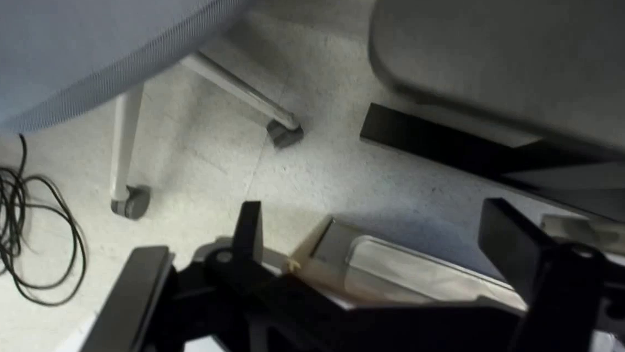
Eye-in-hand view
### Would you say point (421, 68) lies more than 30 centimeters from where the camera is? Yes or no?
no

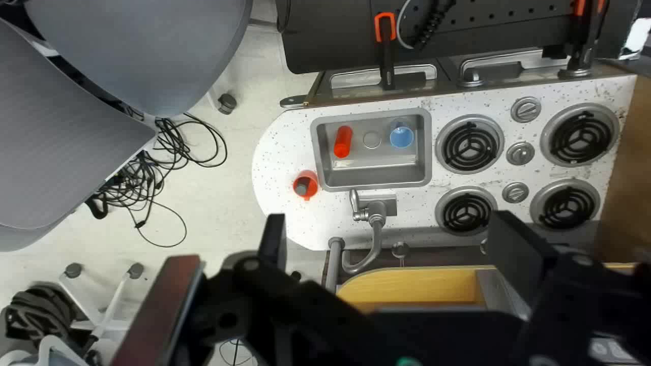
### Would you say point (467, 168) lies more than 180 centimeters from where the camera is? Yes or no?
no

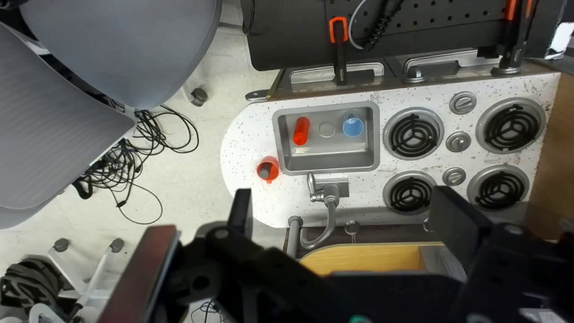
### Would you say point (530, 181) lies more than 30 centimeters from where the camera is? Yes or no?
yes

